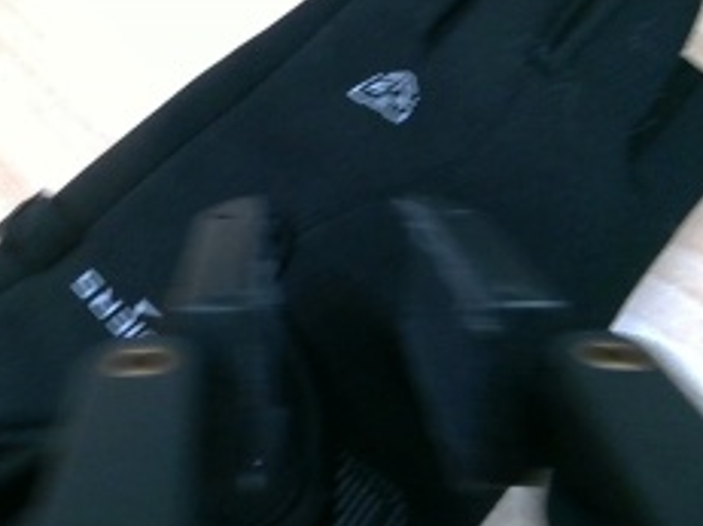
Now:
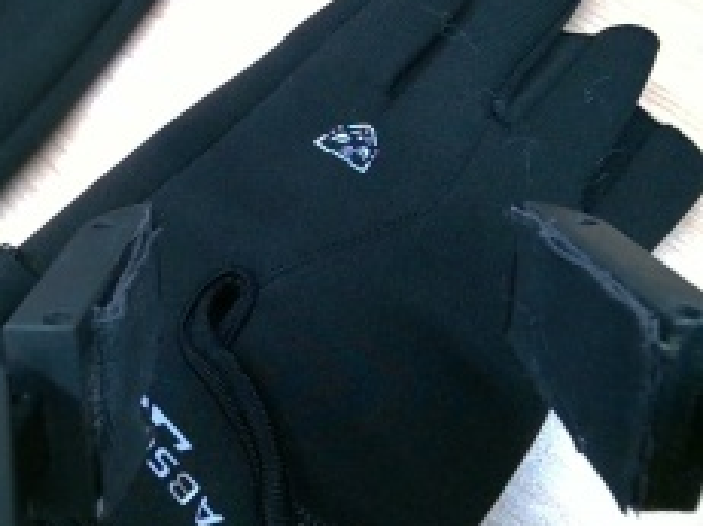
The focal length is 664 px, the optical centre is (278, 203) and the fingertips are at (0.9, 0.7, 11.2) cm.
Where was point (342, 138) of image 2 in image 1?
[379, 87]
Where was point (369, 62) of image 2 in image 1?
[406, 12]
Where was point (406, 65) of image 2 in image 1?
[444, 14]
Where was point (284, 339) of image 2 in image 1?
[323, 285]
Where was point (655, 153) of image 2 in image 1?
[702, 102]
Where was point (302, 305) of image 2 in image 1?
[341, 252]
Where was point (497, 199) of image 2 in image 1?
[539, 146]
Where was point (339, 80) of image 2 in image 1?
[375, 30]
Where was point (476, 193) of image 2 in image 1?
[516, 141]
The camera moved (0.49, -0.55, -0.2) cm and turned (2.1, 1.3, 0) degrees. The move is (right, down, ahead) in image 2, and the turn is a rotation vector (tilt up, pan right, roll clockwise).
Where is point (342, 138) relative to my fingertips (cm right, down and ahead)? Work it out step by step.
In image 1: (379, 87)
Lens distortion: small
Corrected for the turn = (379, 87) rotated by (-2.1, -1.3, 0) degrees = (363, 112)
Parallax in y = 112 - 138 = -26 px
Pixels from centre = 112 - 203 = -91 px
Depth = (focal length * move down - pixels from centre * move ahead) / parallax = (664 * (-0.55) - (-91) * (-0.2)) / (-26) = (-365.2 - 18.2) / (-26) = -383.4 / (-26) = 14.7 cm
Right of the camera = (x - centre x) * depth / focal length = (342 - 278) * 14.7 / 664 = 1.4 cm
Down from the camera = (y - centre y) * depth / focal length = (138 - 203) * 14.7 / 664 = -1.4 cm
Offset = (right, down, depth) - fingertips = (1.4, -1.4, 14.7) - (0.9, 0.7, 11.2) = (0.5, -2.1, 3.5) cm
Would the fingertips close on that exact spot? no
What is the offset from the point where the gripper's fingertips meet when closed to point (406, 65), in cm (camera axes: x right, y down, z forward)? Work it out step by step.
In image 1: (444, 14)
Lens distortion: small
Corrected for the turn = (444, 14) rotated by (-2.1, -1.3, 0) degrees = (427, 41)
Parallax in y = 41 - 65 = -24 px
Pixels from centre = 41 - 203 = -162 px
Depth = (focal length * move down - pixels from centre * move ahead) / parallax = (664 * (-0.55) - (-162) * (-0.2)) / (-24) = (-365.2 - 32.4) / (-24) = -397.6 / (-24) = 16.6 cm
Right of the camera = (x - centre x) * depth / focal length = (406 - 278) * 16.6 / 664 = 3.2 cm
Down from the camera = (y - centre y) * depth / focal length = (65 - 203) * 16.6 / 664 = -3.5 cm
Offset = (right, down, depth) - fingertips = (3.2, -3.5, 16.6) - (0.9, 0.7, 11.2) = (2.3, -4.2, 5.4) cm
Would the fingertips close on that exact spot? no
